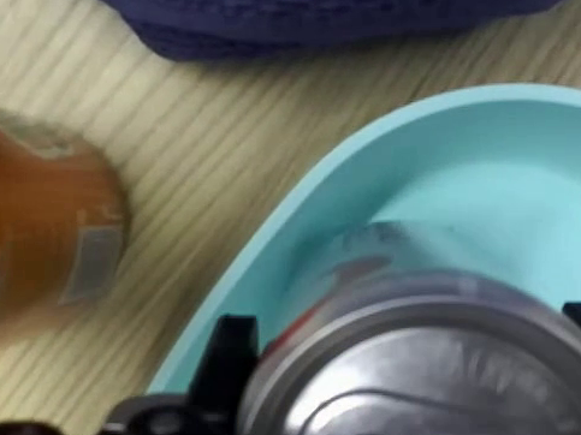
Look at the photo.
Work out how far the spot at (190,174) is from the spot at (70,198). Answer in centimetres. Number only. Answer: 6.4
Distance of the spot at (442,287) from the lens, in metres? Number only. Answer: 0.130
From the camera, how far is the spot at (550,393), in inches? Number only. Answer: 5.0
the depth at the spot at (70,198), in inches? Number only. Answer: 7.2
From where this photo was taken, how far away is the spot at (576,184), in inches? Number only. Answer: 9.3
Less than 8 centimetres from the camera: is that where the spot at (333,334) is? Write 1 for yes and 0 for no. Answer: 0
